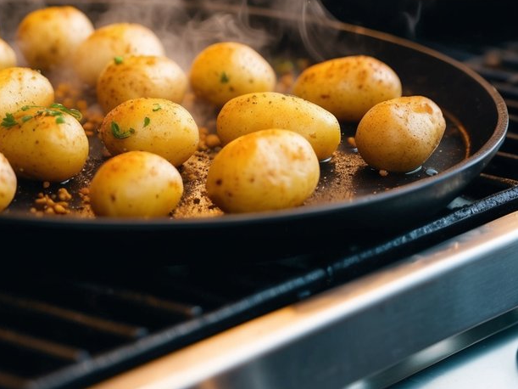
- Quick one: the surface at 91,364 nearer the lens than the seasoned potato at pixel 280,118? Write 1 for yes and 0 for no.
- 1
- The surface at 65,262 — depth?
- 0.731 metres or so.
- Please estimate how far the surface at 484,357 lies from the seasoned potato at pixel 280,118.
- About 0.137 metres, straight-line.
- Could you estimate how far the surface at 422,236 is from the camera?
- 0.776 metres or so.
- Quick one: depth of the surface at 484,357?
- I'd say 0.800 metres.
